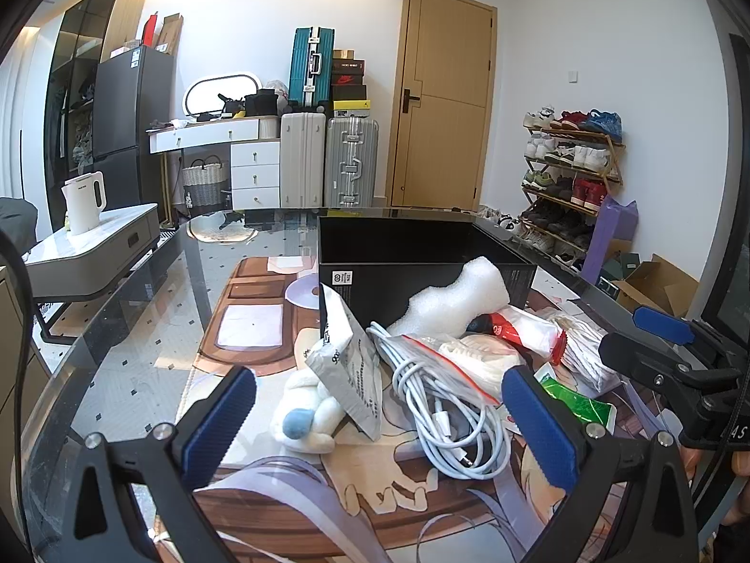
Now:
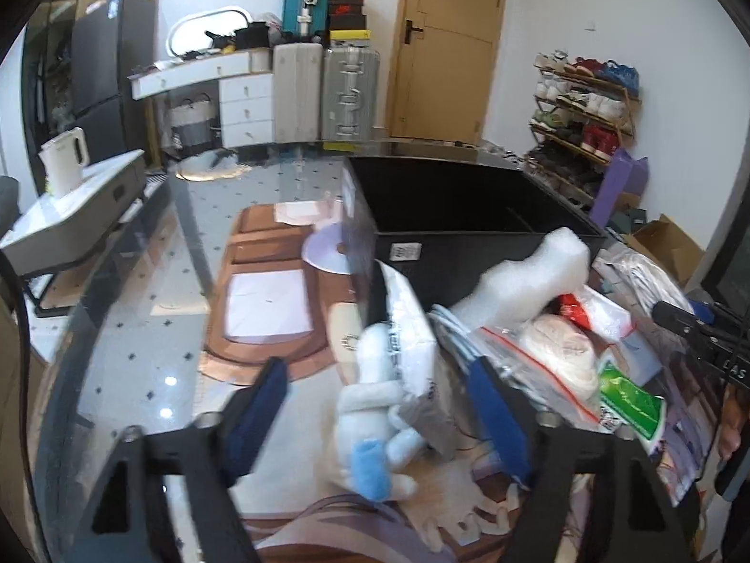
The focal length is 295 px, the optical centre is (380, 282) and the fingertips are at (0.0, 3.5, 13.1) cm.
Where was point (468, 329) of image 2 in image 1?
[389, 335]
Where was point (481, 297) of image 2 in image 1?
[409, 316]
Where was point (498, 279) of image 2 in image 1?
[420, 300]
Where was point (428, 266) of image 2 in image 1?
[362, 290]
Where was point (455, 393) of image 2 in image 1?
[387, 392]
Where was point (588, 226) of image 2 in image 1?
[518, 256]
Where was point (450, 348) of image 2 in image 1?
[386, 358]
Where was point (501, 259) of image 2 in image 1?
[426, 285]
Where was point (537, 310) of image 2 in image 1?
[458, 326]
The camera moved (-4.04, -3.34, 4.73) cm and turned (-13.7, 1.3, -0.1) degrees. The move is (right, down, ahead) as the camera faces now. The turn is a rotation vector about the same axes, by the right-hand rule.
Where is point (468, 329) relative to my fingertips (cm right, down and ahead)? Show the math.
Same point in image 1: (389, 335)
Lens distortion: small
Without the rotation = (389, 335) rotated by (13.7, -1.3, 0.1) degrees = (382, 264)
Disparity in x = 382 − 468 = -86 px
Pixels from centre = 382 − 380 = 2 px
Depth = (focal length × move right − pixels from centre × move ahead) / disparity = (295 × (-4.04) − 2 × 4.73) / (-86) = (-1191.8 − 9.46) / (-86) = -1201.26 / (-86) = 14.0 cm
Right of the camera ≈ 4.4 cm
Down from the camera ≈ 2.4 cm
From the fingertips = (right, down, depth) − fingertips = (4.4, 2.4, 14.0) − (0.0, 3.5, 13.1) = (4.4, -1.1, 0.9) cm
Between the fingers? maybe
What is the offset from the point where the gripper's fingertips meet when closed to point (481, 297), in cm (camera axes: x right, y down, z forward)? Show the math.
Same point in image 1: (409, 316)
Lens distortion: small
Without the rotation = (409, 316) rotated by (13.7, -1.3, 0.1) degrees = (402, 245)
Disparity in x = 402 − 481 = -79 px
Pixels from centre = 402 − 380 = 22 px
Depth = (focal length × move right − pixels from centre × move ahead) / disparity = (295 × (-4.04) − 22 × 4.73) / (-79) = (-1191.8 − 104.06) / (-79) = -1295.86 / (-79) = 16.4 cm
Right of the camera ≈ 5.8 cm
Down from the camera ≈ 0.9 cm
From the fingertips = (right, down, depth) − fingertips = (5.8, 0.9, 16.4) − (0.0, 3.5, 13.1) = (5.8, -2.6, 3.3) cm
Between the fingers? no
